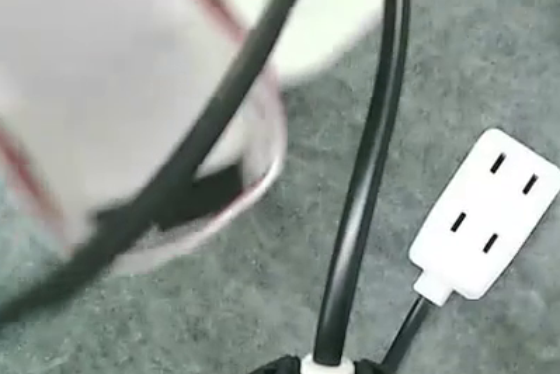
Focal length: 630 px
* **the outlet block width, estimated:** 0.030 metres.
